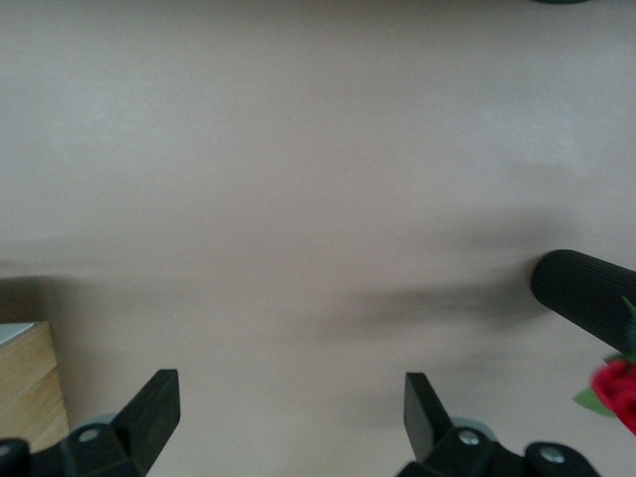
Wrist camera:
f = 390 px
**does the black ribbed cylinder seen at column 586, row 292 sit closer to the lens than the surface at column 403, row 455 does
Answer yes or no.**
yes

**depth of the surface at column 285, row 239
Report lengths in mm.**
It's 570 mm away.

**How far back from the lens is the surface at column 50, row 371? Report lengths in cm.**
Its depth is about 58.7 cm.

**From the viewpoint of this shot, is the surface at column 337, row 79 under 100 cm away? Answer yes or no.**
yes

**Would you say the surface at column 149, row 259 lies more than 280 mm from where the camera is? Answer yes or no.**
yes

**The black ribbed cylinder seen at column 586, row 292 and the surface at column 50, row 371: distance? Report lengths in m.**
Around 0.769 m.

